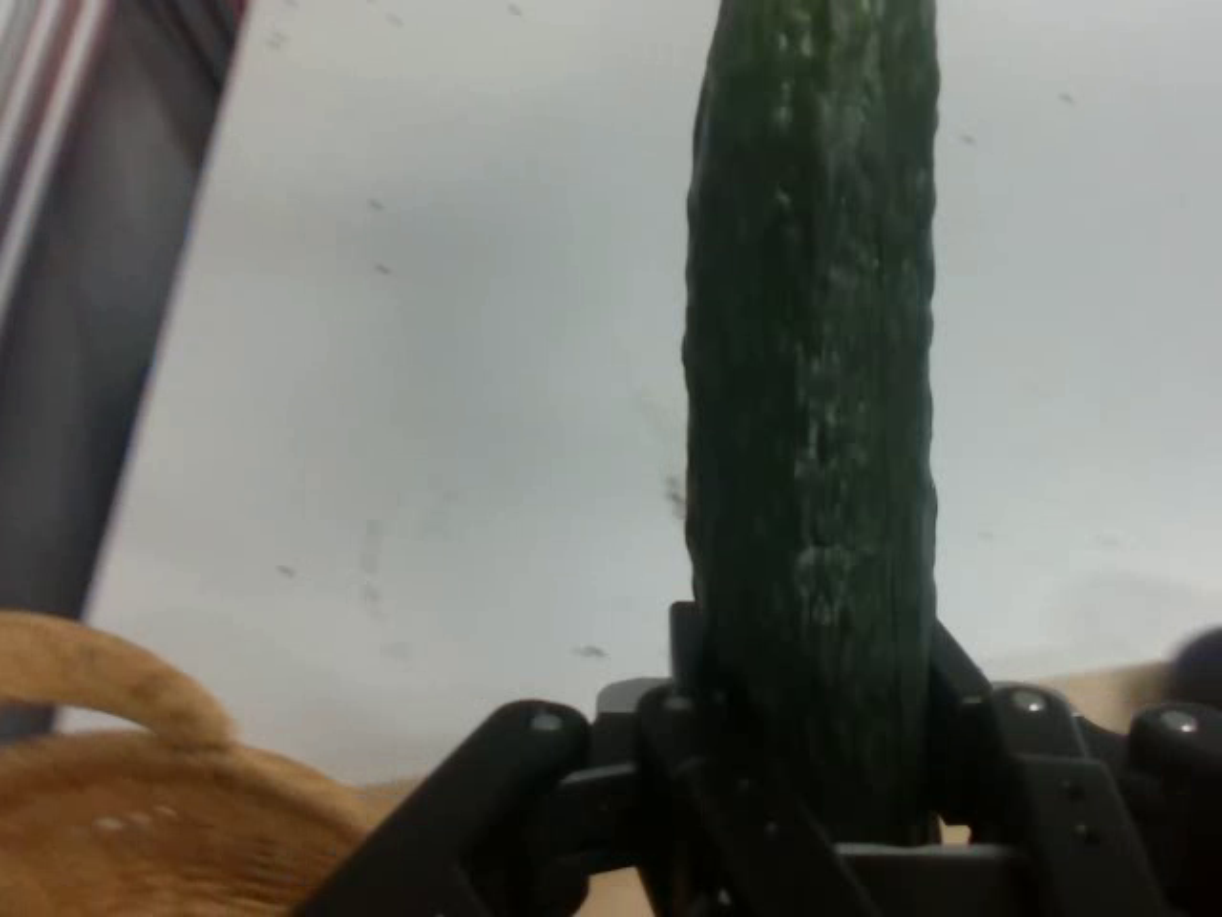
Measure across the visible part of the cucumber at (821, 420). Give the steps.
Physical size: about 3.0 cm
Opposite edges: (689, 419), (930, 421)
Size in the image = sqrt((930 - 689)^2 + (421 - 419)^2) = 241 px
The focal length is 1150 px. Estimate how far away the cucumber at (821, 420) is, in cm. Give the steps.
Distance from the camera = focal length * physical size / size in the image = 1150 * 3.0 / 241 = 14.3 cm
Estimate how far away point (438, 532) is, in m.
0.425
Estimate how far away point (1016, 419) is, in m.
0.415
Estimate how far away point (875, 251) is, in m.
0.137
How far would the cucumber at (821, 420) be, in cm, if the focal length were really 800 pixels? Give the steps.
Distance from the camera = focal length * physical size / size in the image = 800 * 3.0 / 241 = 10.0 cm
